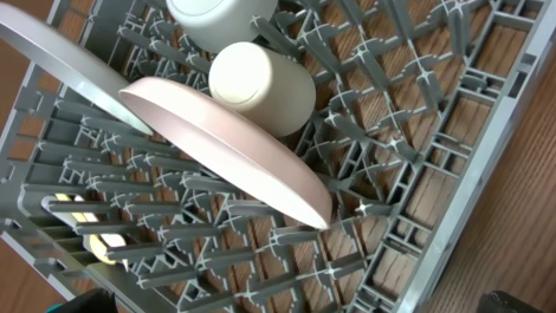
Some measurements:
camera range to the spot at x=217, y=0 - 364 mm
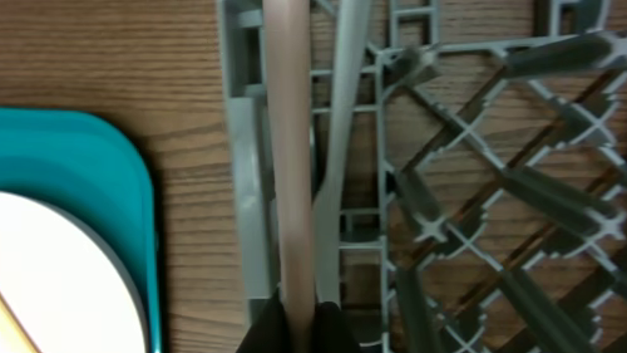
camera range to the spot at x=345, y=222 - 220 mm
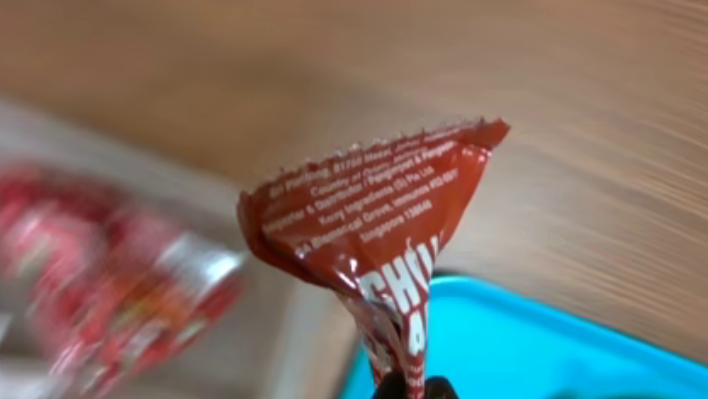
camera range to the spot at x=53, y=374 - 318 mm
